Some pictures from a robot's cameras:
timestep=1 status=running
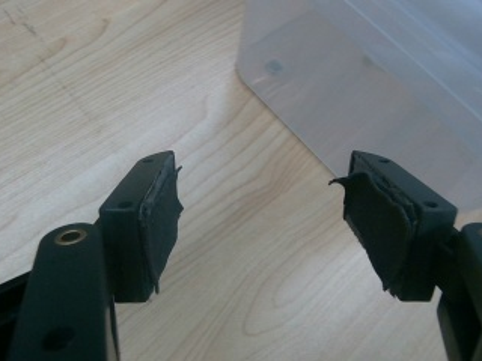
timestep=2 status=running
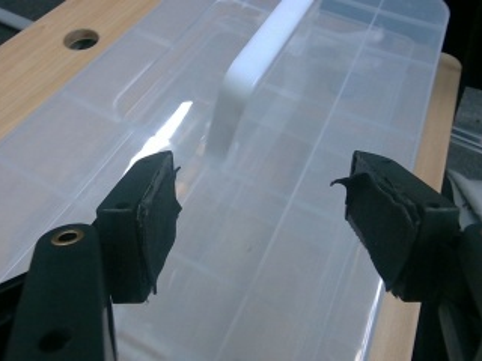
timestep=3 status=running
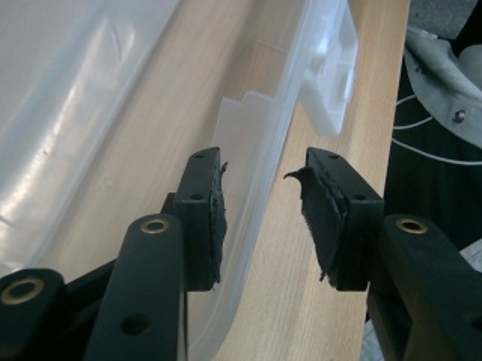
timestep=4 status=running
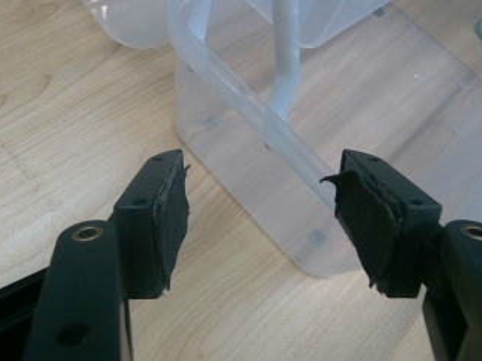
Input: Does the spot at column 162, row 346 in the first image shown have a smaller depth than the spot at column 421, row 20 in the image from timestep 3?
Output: Yep.
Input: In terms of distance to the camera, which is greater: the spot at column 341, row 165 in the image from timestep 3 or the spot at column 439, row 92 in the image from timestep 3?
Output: The spot at column 439, row 92 in the image from timestep 3.
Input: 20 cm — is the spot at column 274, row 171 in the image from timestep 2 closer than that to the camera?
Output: Nope.
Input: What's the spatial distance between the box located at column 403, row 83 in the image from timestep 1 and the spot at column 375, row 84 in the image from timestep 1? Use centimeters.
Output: 2.0 cm.
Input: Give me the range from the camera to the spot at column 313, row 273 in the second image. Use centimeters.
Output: 31.0 cm.
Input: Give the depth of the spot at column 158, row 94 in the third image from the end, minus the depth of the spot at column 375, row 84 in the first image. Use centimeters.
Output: 26.8 cm.
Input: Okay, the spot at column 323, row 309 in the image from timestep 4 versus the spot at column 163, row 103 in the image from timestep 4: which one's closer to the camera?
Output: The spot at column 323, row 309 in the image from timestep 4.
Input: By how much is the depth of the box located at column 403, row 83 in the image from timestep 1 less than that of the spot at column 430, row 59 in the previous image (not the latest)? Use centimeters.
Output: 17.9 cm.
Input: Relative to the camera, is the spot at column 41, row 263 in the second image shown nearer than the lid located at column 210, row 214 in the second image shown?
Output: Yep.
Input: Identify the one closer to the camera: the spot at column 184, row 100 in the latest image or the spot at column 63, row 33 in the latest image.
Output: The spot at column 184, row 100 in the latest image.
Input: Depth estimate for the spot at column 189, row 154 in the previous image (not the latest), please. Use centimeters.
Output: 20.6 cm.
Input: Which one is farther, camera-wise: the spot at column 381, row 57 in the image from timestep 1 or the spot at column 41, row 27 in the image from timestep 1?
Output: The spot at column 41, row 27 in the image from timestep 1.
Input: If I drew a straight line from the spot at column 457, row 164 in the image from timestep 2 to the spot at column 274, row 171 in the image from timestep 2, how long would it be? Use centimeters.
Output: 112.4 cm.
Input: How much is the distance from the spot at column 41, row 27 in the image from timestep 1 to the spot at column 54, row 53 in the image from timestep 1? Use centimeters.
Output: 2.5 cm.
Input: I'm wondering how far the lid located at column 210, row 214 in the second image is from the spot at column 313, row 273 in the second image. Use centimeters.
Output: 11.6 cm.
